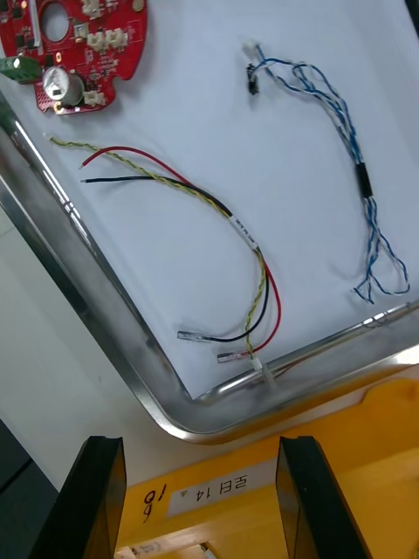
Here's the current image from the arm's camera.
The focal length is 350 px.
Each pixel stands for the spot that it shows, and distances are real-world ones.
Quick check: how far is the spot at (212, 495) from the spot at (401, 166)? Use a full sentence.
Measured point to point, the spot at (212, 495) and the spot at (401, 166) are 23.0 cm apart.
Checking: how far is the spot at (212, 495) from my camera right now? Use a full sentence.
Judging by eye, the spot at (212, 495) is 22.0 cm from the camera.
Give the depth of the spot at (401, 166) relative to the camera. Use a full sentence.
From the lens, the spot at (401, 166) is about 19.1 cm away.
